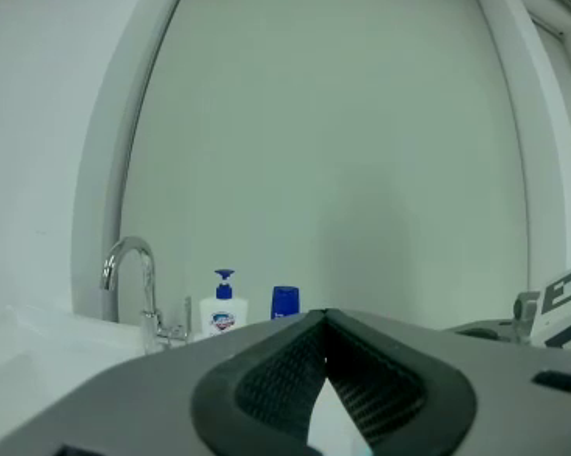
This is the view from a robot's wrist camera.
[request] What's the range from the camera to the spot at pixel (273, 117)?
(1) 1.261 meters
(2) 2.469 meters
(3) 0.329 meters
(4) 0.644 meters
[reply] 4
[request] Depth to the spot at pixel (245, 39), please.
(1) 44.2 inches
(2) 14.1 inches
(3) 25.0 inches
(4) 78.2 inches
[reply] 3
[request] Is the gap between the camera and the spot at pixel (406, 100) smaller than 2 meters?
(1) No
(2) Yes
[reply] 2
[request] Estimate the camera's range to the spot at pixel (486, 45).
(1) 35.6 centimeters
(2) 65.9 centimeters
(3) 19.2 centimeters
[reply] 2
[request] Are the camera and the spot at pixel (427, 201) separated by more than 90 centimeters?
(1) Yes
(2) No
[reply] 2
